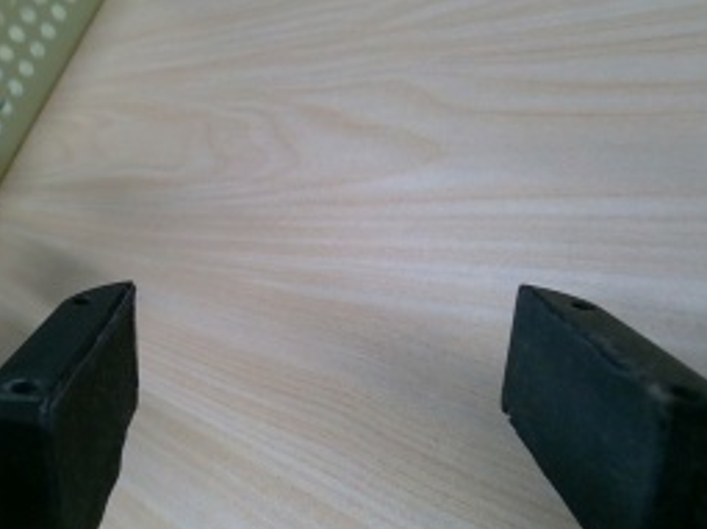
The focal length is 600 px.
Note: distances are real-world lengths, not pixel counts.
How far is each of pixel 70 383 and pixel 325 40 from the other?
202mm

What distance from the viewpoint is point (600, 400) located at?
0.070 meters

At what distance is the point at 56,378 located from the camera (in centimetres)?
6.3

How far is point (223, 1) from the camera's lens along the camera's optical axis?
0.989 feet

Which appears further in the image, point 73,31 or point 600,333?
point 73,31

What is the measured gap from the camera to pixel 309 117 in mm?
223

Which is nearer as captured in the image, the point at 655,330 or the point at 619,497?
the point at 619,497

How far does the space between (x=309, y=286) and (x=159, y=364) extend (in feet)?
0.219

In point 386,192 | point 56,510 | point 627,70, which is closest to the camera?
point 56,510

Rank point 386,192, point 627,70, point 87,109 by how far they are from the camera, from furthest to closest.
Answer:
point 87,109 → point 386,192 → point 627,70

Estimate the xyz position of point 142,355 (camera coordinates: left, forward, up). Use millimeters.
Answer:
(79, 218, -34)

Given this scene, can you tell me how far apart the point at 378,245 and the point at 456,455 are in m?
0.065

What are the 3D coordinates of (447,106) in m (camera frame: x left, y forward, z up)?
(-0.028, 0.189, 0.048)

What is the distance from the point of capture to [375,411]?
0.158m

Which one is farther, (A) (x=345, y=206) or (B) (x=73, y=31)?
(B) (x=73, y=31)

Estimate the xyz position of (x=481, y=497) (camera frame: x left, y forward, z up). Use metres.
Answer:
(-0.027, 0.135, -0.051)

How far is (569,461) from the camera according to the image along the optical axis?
76 mm

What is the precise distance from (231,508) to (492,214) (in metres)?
0.108

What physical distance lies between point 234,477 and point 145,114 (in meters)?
0.200

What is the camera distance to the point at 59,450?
62mm

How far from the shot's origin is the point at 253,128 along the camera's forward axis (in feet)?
0.789

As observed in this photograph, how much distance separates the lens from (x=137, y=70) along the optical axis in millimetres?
326
